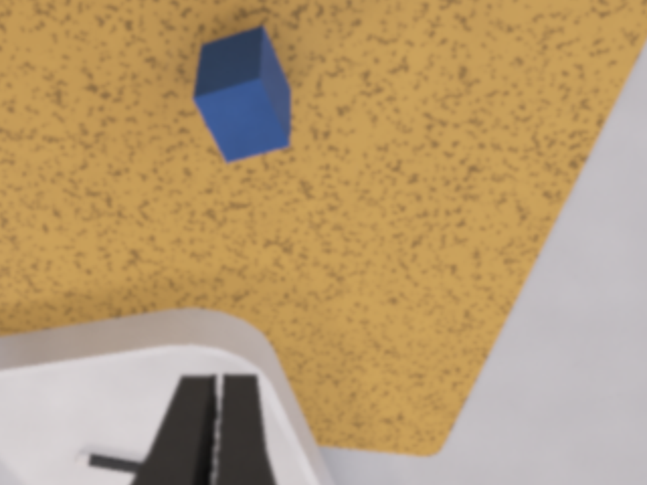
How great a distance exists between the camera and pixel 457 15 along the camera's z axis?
37.4 centimetres

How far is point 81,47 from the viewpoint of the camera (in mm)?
380

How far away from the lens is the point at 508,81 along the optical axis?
0.399 meters

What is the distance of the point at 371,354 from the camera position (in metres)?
0.544

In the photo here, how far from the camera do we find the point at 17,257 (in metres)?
0.478

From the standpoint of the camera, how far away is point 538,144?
1.396 feet

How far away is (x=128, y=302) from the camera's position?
506 millimetres

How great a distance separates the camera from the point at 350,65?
0.391 metres

